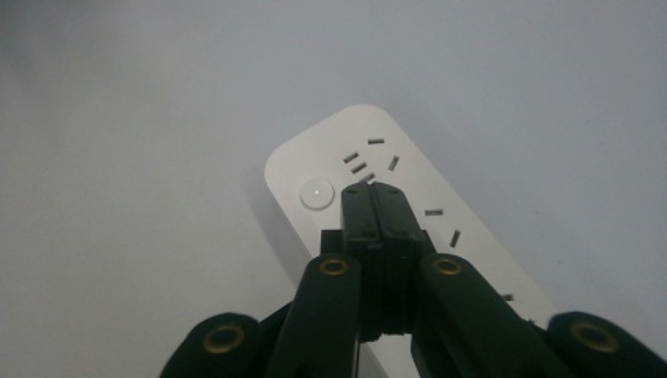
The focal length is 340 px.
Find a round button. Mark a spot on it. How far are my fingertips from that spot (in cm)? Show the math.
Where the fingertips would meet: at (360, 208), depth: about 11.2 cm
Round button: at (318, 192), depth: about 14.9 cm
Forward = object depth - fingertip depth = 14.9 - 11.2 = 3.7 cm
Right of the fingertips: about -1.5 cm
Down from the fingertips: about -0.5 cm
Straight-line distance = sqrt(forward^2 + right^2 + down^2) = sqrt(3.7^2 + (-1.5)^2 + (-0.5)^2) = 4.0 cm
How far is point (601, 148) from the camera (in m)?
0.189
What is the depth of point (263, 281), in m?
0.167
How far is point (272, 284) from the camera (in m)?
0.166
